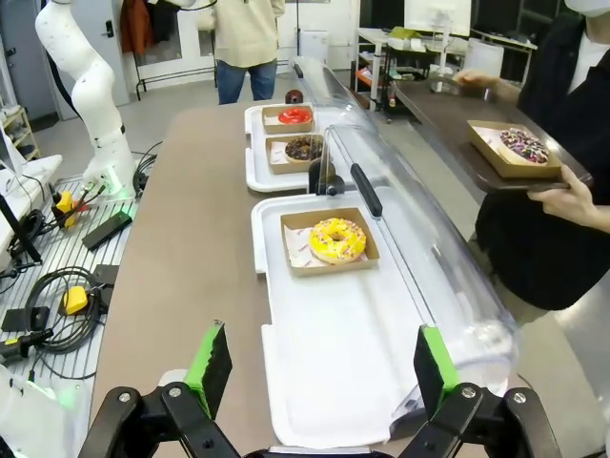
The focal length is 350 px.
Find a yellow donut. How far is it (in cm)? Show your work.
Position in the image: (337, 242)
Endpoints: (310, 241), (365, 241)
Size in the image = 365 - 310 = 55 px
True size ≈ 8.9 cm
Depth = focal length × true size / size in the image = 350 × 8.9 / 55 = 56.6 cm
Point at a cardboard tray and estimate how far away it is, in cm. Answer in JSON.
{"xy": [274, 129], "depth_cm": 89.7}
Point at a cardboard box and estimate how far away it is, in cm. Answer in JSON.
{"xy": [297, 219], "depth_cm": 61.4}
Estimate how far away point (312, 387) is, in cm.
40.5
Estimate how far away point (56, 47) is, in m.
0.635
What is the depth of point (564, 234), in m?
0.505
